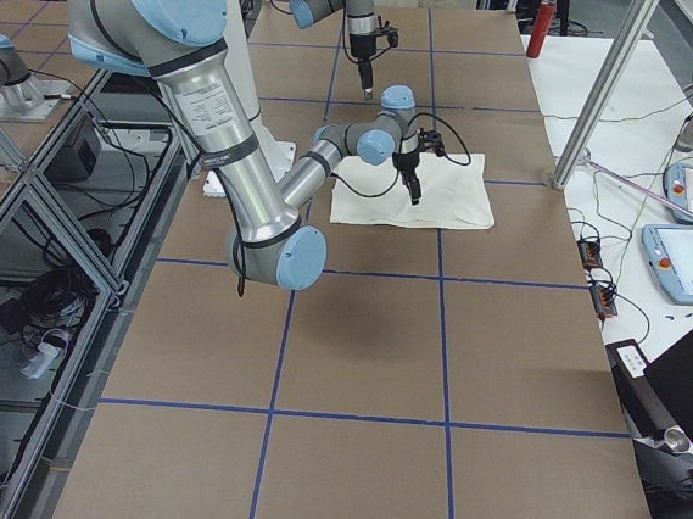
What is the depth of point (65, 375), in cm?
183.6
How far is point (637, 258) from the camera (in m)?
1.405
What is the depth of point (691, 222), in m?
1.458
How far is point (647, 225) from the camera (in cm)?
145.3
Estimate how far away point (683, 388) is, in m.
0.920
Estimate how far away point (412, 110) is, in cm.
105.2
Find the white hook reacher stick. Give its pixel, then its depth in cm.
(587, 157), 167.4 cm
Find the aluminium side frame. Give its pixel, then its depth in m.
(66, 240), 1.778 m
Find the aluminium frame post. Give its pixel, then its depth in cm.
(609, 83), 113.2 cm
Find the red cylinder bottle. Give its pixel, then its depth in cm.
(543, 21), 196.4 cm
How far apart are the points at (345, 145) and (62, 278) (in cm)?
167.5
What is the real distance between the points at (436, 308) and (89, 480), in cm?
87.5
